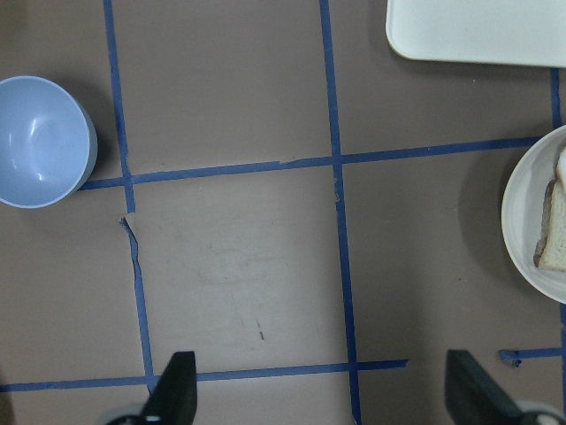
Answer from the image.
the depth at point (437, 129) in meters?
Answer: about 0.451 metres
Let me know the depth of point (177, 372). (Unit: meters)
Answer: about 0.130 metres
What's the depth of point (390, 46) in this frame in meters?
Answer: about 0.447 metres
Distance of point (507, 76) from the lens in meters?
Answer: about 0.444 metres
Where along the depth axis is point (321, 258), counting from the camera in meters?
Answer: about 0.467 metres
Tell me if point (276, 251) is beyond 1.1 metres from the camera. True or false?
Answer: false
What distance separates point (3, 57) from the camera in meters?
Answer: about 0.466 metres
